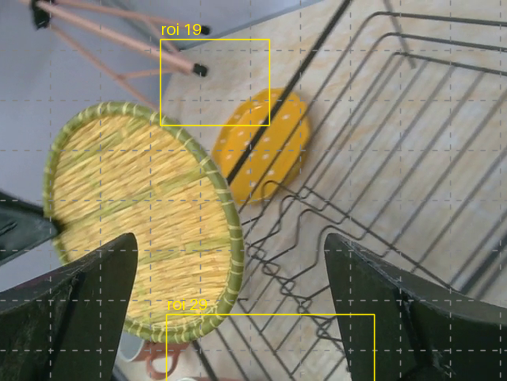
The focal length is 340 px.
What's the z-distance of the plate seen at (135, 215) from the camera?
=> about 0.245 m
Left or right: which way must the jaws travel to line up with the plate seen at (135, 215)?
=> left
